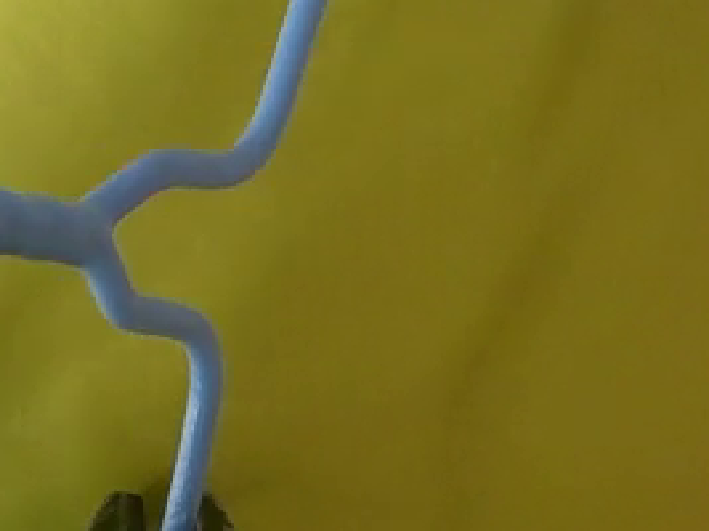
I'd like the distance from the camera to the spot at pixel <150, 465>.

The spot at pixel <150, 465> sits about 148 mm away.

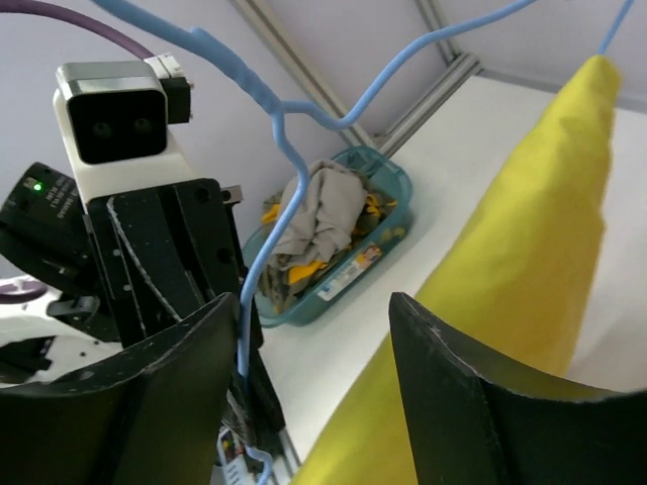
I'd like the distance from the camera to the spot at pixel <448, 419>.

The spot at pixel <448, 419> sits about 78 mm away.

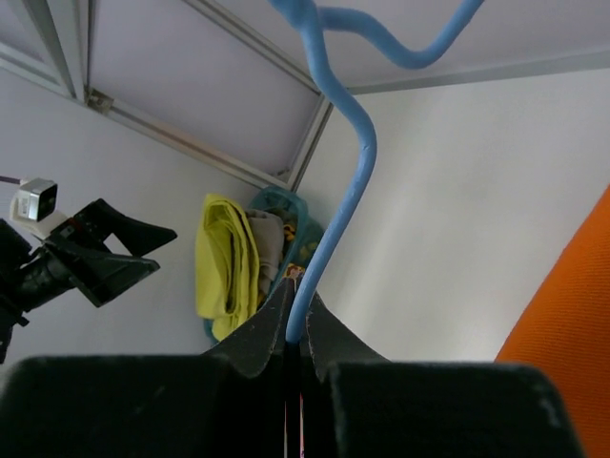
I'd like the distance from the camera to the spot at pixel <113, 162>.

The spot at pixel <113, 162> sits about 751 mm away.

